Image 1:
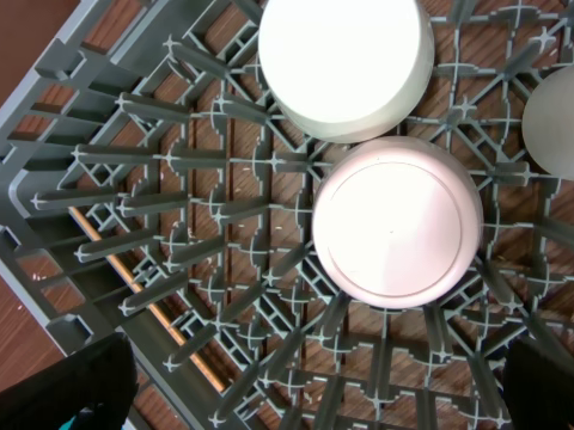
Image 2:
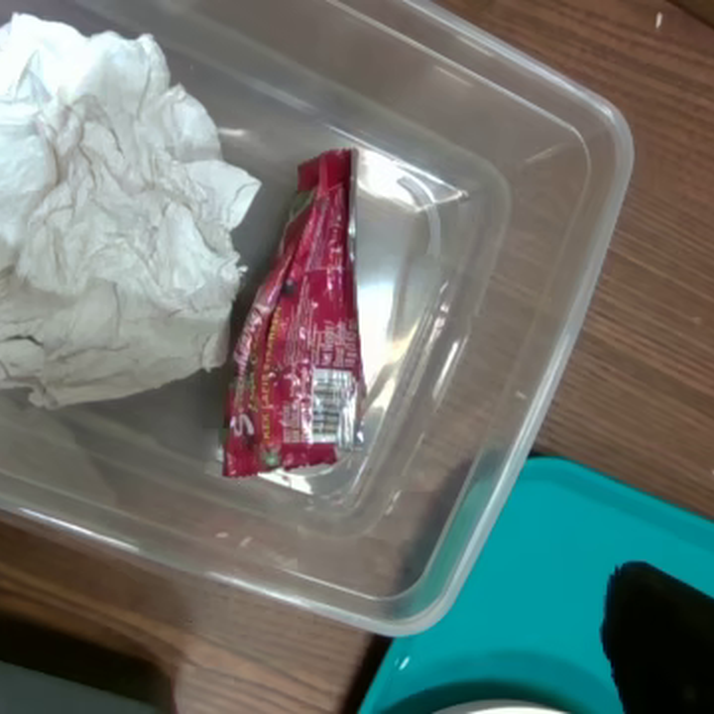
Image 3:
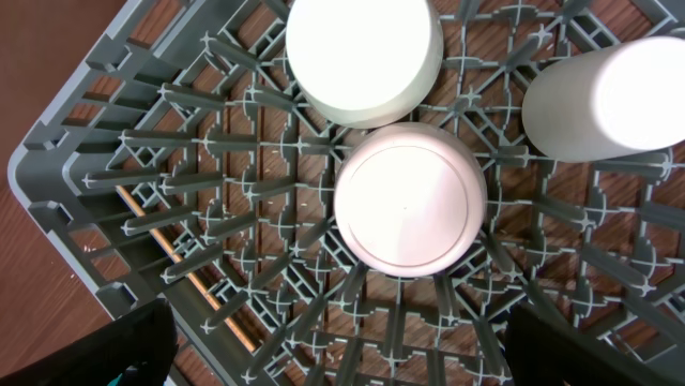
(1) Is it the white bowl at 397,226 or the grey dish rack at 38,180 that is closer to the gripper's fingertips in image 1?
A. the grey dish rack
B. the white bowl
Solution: B
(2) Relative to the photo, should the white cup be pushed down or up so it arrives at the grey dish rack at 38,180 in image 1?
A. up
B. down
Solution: B
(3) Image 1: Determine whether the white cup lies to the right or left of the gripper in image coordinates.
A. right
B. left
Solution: A
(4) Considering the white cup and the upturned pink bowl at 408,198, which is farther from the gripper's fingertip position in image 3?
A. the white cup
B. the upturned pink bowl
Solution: A
